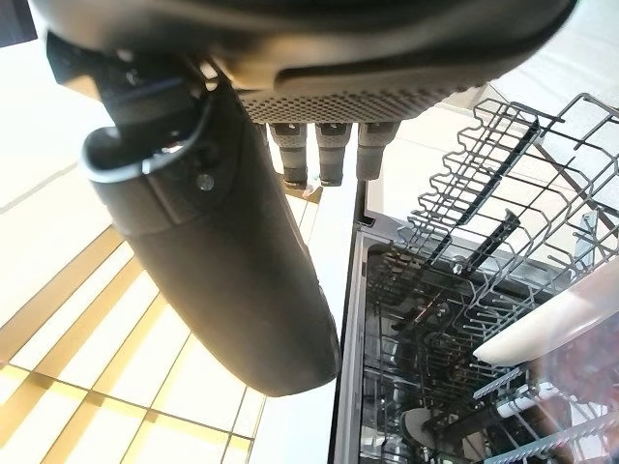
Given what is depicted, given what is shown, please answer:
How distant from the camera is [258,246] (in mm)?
64

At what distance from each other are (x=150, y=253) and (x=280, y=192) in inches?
1.18

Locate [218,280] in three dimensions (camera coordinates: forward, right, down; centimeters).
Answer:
(6.6, -2.0, 0.9)

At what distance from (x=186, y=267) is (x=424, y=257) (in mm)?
576

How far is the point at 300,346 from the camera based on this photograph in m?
0.085

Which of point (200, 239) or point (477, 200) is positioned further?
point (477, 200)

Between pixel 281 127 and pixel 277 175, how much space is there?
0.063m

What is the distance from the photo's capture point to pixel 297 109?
0.075 meters

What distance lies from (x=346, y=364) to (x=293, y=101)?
34.8cm

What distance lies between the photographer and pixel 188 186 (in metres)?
0.051

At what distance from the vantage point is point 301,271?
0.075m

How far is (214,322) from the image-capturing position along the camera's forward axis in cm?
7.3

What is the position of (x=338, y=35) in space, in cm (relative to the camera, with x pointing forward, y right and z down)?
(4.3, 0.4, -3.1)

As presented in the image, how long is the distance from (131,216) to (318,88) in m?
0.044

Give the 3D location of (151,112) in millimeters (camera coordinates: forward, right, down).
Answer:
(46, -25, -21)

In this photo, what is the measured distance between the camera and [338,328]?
40.4cm

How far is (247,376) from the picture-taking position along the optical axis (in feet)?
0.288

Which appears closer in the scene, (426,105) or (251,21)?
(251,21)

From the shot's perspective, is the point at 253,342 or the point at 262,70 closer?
the point at 262,70

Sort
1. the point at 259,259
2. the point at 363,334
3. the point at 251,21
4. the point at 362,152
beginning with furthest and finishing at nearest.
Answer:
1. the point at 363,334
2. the point at 362,152
3. the point at 259,259
4. the point at 251,21

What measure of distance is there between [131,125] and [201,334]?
5.2 cm

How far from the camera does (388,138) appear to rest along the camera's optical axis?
0.127m

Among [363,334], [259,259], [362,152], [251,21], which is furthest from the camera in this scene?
[363,334]
